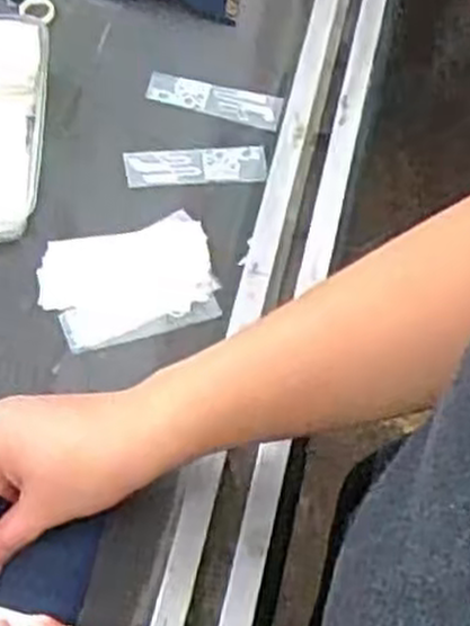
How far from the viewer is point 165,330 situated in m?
0.543

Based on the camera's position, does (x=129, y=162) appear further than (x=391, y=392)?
Yes

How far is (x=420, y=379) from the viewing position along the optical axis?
0.373 metres

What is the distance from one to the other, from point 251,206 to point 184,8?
0.184 m

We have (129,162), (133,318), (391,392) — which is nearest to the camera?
(391,392)

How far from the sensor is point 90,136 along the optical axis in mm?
615

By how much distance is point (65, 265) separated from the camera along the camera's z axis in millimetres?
554

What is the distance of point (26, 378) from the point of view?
0.523 meters

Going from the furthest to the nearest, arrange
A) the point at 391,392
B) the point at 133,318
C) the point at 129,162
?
the point at 129,162, the point at 133,318, the point at 391,392

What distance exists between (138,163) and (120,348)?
138 mm

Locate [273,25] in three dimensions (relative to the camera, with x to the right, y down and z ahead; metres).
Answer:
(0.028, -0.216, 0.688)

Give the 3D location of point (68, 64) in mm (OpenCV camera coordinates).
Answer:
(-120, -177, 638)

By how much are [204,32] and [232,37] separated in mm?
22

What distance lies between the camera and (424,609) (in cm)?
20.7

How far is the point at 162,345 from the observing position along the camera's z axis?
1.778ft

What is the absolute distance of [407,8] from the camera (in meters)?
1.881

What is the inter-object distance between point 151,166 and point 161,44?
0.376ft

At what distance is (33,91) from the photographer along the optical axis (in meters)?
0.592

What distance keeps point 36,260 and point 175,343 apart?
104 millimetres

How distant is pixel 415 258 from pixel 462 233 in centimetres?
2.1

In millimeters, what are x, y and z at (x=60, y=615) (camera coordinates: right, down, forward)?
(-93, 161, 453)
